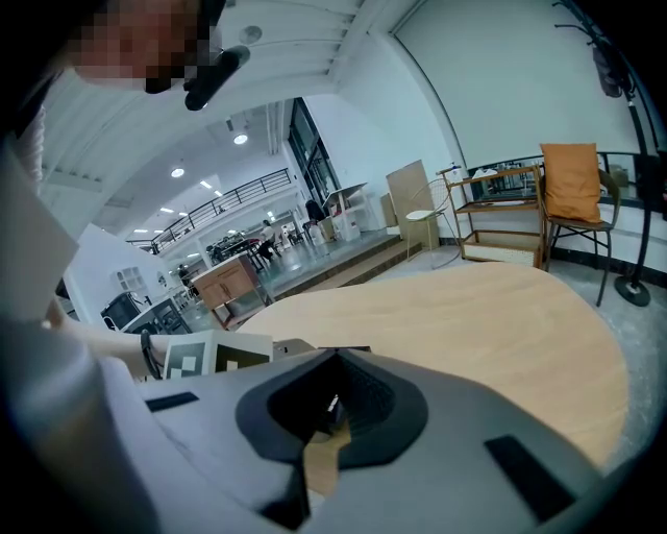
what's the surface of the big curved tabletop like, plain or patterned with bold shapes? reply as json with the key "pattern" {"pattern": "plain"}
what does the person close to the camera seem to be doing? they seem to be handling a pale box at the edge of the table.
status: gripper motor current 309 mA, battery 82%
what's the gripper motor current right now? 309 mA
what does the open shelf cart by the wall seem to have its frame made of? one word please wood
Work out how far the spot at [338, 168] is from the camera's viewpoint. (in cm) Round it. 293
